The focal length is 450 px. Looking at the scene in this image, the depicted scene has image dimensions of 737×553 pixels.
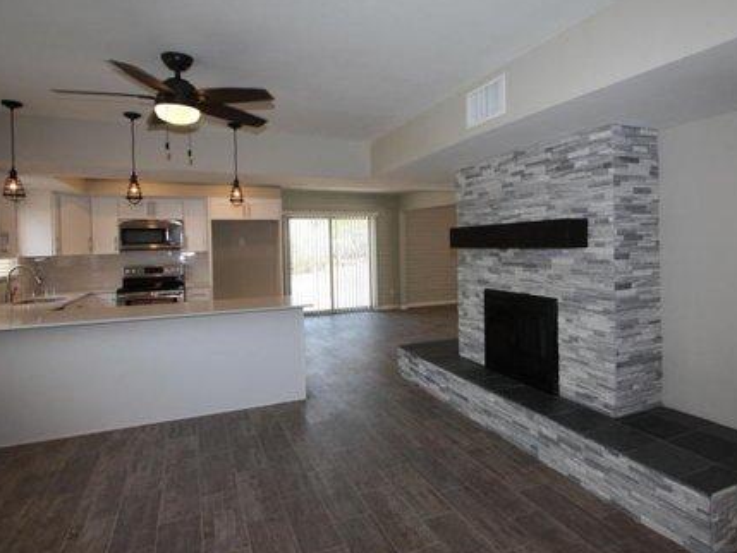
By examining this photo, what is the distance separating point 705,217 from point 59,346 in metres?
5.11

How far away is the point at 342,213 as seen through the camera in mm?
9470

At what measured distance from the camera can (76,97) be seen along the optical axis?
3979mm

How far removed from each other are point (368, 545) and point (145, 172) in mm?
4460

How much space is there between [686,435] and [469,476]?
141 centimetres

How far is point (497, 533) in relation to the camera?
2.42 m

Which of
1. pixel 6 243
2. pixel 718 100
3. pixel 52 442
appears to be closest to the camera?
pixel 718 100

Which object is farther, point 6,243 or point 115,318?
point 6,243

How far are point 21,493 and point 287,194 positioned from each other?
6.53 meters

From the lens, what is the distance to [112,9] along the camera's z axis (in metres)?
2.46

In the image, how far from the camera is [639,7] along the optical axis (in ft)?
6.37

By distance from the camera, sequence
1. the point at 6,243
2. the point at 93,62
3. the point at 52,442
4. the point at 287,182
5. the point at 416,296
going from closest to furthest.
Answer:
the point at 93,62
the point at 52,442
the point at 6,243
the point at 287,182
the point at 416,296

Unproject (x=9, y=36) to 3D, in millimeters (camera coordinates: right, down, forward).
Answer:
(-2100, -1434, 2877)

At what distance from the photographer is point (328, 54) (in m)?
2.94

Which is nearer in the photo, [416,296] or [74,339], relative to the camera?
[74,339]

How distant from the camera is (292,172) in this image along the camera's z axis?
210 inches

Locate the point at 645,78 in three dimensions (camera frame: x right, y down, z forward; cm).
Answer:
(138, -99, 202)

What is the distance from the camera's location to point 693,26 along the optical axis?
1705 millimetres

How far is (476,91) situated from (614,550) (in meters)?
3.01

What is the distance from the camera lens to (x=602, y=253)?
302cm

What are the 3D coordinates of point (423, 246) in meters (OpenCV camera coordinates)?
(1.32, -0.71, 10.22)

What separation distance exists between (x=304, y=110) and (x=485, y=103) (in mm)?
1841

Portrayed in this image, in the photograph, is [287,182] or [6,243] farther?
[287,182]
